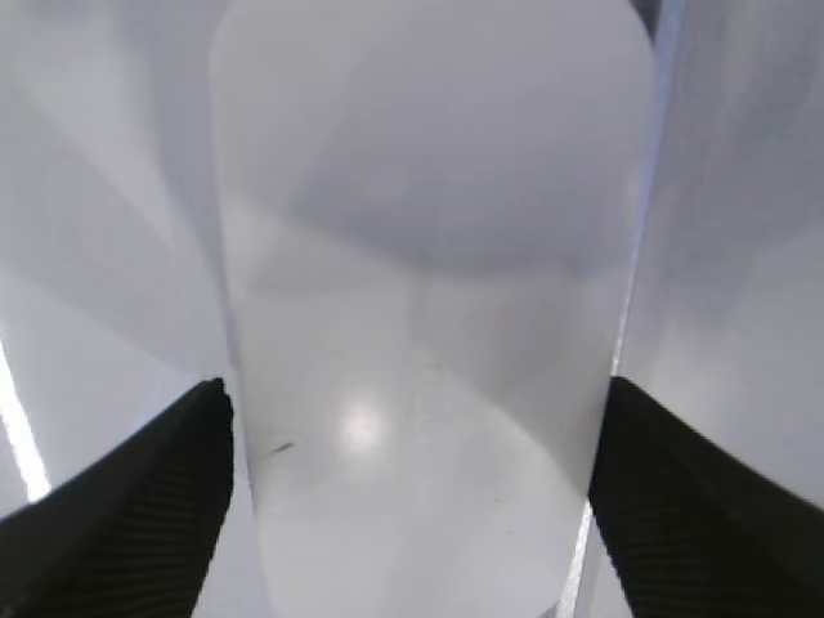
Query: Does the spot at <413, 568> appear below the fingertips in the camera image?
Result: yes
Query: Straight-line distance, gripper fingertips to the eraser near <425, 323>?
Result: 2.6 cm
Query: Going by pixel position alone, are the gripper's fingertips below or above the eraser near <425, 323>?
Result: below
